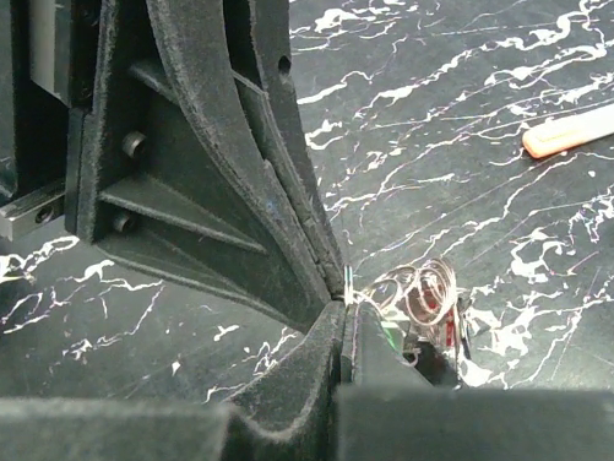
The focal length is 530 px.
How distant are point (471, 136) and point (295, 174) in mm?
289

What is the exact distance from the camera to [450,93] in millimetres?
437

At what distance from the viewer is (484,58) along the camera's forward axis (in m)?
0.459

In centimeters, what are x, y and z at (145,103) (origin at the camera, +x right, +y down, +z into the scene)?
(-4.1, -3.3, 14.5)

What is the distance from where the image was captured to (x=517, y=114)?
41.4 cm

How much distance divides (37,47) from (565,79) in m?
0.422

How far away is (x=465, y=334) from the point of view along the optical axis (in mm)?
310

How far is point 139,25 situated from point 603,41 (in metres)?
0.468

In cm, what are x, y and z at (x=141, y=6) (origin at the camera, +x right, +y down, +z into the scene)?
(-3.6, -4.9, 12.4)

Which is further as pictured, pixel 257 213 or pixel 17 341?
pixel 17 341

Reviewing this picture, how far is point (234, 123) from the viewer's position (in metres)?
0.139

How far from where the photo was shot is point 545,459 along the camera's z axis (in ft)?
0.096

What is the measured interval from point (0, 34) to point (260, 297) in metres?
0.092

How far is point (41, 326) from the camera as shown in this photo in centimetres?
35.7

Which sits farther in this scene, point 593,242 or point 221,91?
point 593,242

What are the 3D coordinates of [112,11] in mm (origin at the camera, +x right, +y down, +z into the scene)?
(-40, -46, 119)

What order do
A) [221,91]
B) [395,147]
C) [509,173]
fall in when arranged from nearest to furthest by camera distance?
[221,91] → [509,173] → [395,147]

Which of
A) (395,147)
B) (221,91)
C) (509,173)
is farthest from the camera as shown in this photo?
(395,147)

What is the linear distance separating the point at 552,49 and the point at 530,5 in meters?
0.070

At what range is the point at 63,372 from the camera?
1.100 feet

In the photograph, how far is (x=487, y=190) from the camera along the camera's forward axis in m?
0.373

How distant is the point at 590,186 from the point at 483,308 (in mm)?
132
